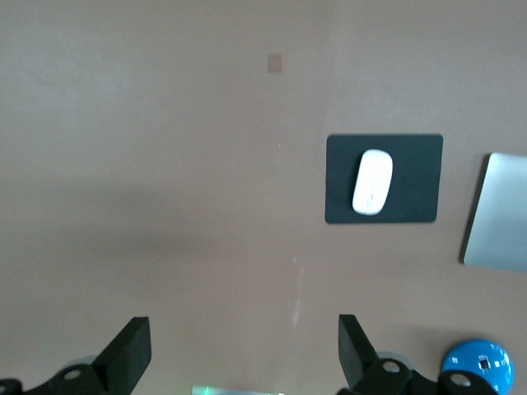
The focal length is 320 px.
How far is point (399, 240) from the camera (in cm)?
59.7
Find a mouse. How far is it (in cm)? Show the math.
Pixel: (372, 182)
Edges: (365, 215), (380, 150)
Apparent span = √((380 - 365)² + (215 - 150)²) = 67 px
Physical span ≈ 11.7 cm
Depth = focal length × physical span / apparent span = 320 × 11.7 / 67 = 55.9 cm
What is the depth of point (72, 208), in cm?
58.1
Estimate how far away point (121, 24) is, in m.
0.524
